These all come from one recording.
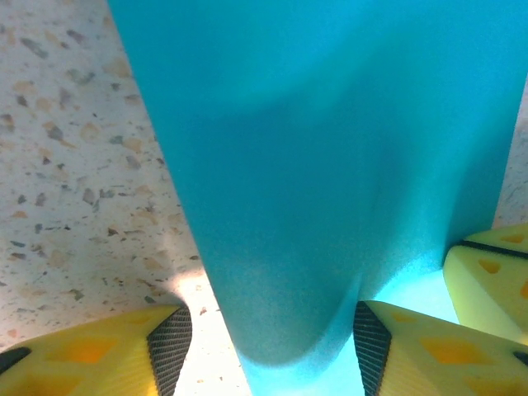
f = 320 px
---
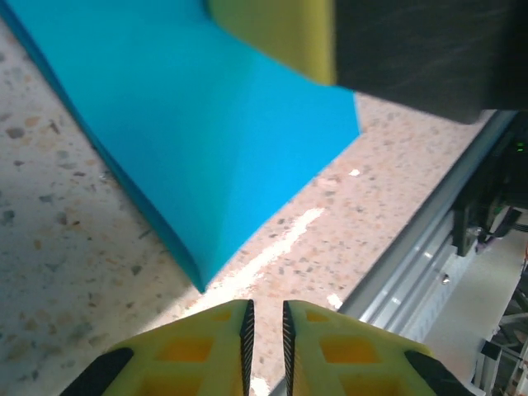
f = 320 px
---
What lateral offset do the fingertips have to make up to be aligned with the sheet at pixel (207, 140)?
1.8 centimetres to the left
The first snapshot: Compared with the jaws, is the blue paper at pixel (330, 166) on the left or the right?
Right
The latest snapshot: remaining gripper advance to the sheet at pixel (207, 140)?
2.3 centimetres
